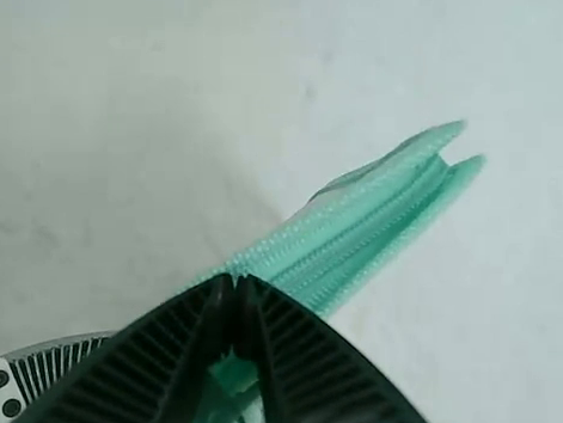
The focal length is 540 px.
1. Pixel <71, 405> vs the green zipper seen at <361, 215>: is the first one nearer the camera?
Yep
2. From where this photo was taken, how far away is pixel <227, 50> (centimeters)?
32.1
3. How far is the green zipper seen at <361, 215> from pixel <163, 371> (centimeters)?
9.8
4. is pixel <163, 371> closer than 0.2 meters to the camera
Yep
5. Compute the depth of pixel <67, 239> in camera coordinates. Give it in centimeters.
29.9
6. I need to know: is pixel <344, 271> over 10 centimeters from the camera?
Yep
